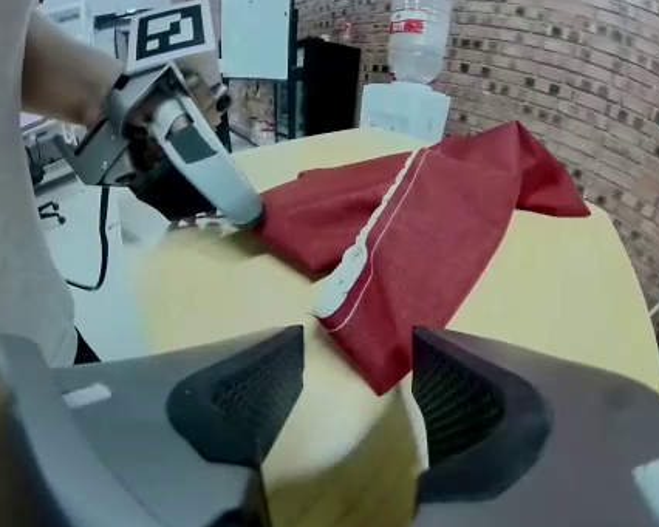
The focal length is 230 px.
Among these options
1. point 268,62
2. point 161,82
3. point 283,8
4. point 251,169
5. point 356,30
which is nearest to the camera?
point 161,82

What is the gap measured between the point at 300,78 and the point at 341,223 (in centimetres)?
128.7

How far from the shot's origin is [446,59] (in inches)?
30.49

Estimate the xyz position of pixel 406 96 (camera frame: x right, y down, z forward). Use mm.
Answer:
(286, -632, 714)

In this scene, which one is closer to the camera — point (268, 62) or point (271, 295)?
point (271, 295)

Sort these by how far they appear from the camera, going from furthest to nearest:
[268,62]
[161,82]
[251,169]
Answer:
[268,62], [251,169], [161,82]

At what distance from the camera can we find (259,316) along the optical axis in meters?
0.162

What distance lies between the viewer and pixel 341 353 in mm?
140

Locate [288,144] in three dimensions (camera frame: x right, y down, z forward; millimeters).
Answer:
(-84, -227, 413)

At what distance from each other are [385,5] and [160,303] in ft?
5.393

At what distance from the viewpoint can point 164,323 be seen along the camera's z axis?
15.0 centimetres

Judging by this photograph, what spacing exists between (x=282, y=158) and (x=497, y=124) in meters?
1.050

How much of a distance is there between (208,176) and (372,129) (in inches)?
21.13

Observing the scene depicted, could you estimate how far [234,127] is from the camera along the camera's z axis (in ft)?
6.608

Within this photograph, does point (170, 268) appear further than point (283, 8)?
No

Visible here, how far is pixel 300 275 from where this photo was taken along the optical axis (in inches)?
7.17

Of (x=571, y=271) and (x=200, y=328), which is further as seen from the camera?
(x=571, y=271)

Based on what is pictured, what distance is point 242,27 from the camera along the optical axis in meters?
0.954

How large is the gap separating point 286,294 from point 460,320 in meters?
0.124

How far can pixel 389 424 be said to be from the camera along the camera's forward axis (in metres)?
0.109

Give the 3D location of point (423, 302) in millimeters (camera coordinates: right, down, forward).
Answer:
(63, 28, 152)

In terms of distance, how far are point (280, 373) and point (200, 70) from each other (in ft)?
0.735

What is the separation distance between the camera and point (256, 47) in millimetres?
927
